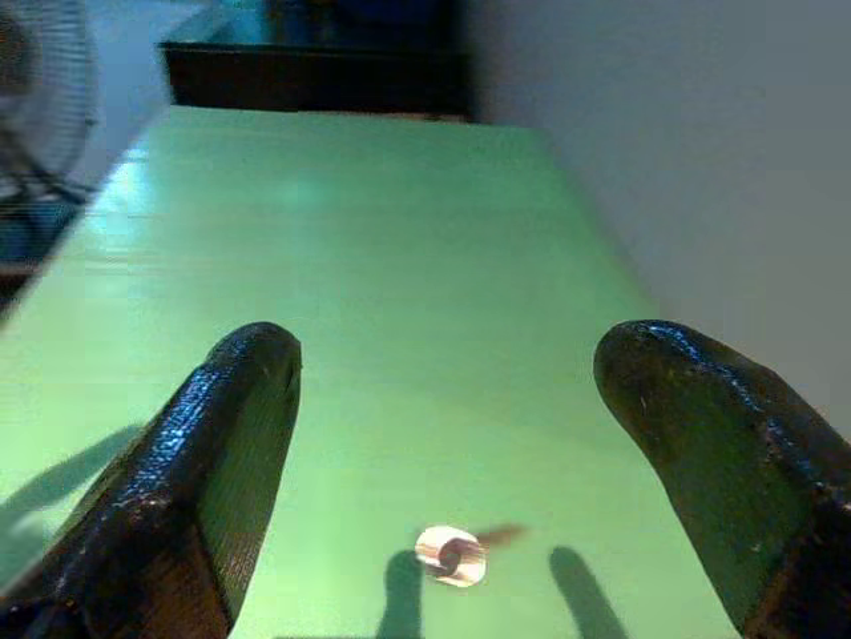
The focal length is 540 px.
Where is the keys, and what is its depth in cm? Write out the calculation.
Position in the image: (450, 553)
Edges: (418, 556), (484, 556)
Span in the image = 484 − 418 = 66 px
Real span ≈ 3.0 cm
Distance = focal length × real span ÷ span in the image = 540 × 3.0 ÷ 66 = 24.5 cm
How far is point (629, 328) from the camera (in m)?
0.10
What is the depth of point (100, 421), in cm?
30.0
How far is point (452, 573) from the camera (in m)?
0.24
